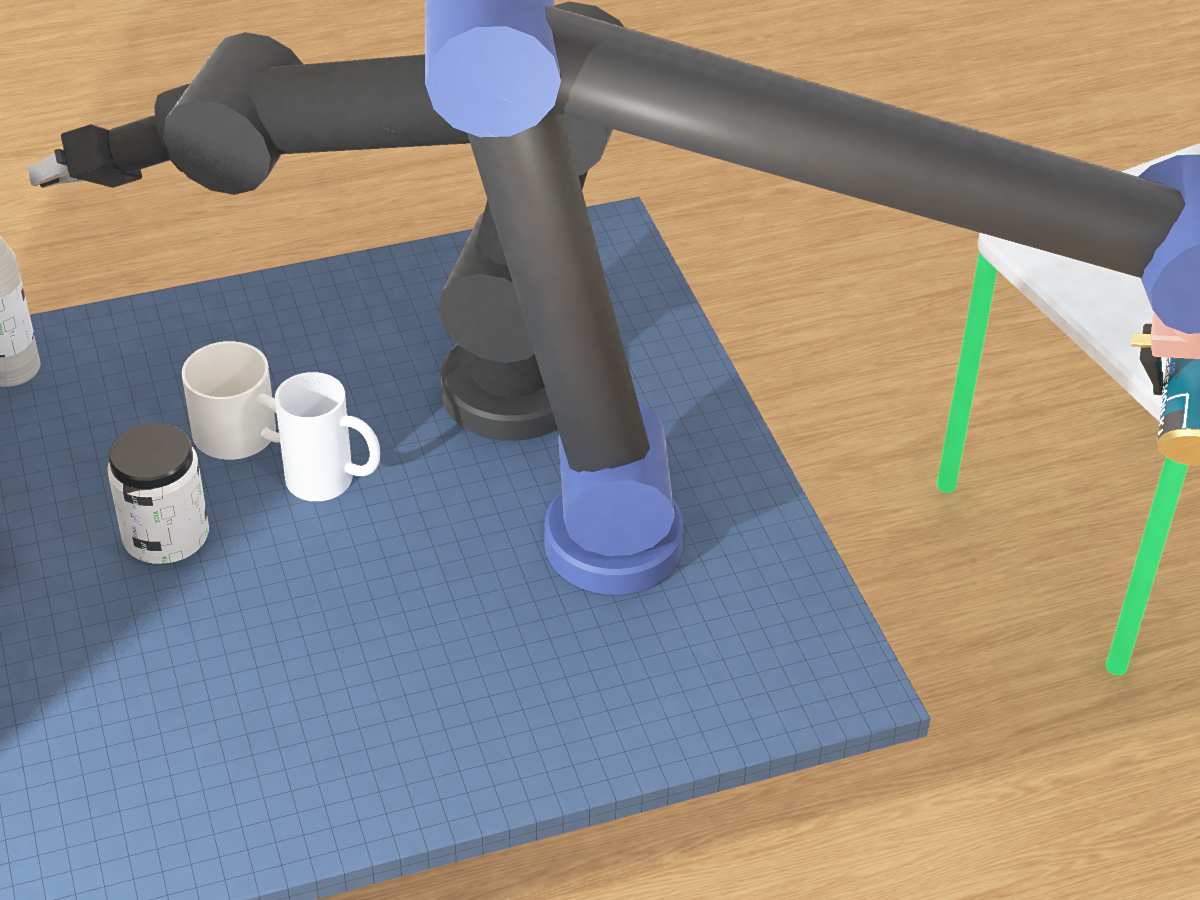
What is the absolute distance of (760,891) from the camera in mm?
2509

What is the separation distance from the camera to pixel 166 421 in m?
2.114

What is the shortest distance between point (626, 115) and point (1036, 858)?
1.317m

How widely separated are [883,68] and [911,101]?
0.107 metres

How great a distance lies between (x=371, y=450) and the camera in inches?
78.65

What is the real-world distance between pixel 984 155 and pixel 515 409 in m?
0.623

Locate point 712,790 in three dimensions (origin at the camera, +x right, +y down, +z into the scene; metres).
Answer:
(0.098, 0.297, 1.830)

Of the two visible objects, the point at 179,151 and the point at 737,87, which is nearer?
the point at 737,87

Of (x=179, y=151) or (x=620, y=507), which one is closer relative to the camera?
(x=620, y=507)

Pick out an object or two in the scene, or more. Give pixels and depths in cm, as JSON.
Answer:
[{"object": "mug", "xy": [235, 415], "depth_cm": 203.7}]

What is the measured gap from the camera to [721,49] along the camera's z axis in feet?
12.381

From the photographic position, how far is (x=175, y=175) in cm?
348.6

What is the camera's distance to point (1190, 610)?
2.837 metres

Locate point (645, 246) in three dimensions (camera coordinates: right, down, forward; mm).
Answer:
(50, -225, 2324)

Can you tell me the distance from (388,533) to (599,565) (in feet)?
0.709

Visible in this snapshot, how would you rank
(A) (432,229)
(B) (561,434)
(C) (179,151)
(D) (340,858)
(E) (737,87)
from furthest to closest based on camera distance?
1. (A) (432,229)
2. (C) (179,151)
3. (B) (561,434)
4. (D) (340,858)
5. (E) (737,87)

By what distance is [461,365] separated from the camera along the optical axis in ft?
6.984

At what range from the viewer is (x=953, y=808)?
102.33 inches
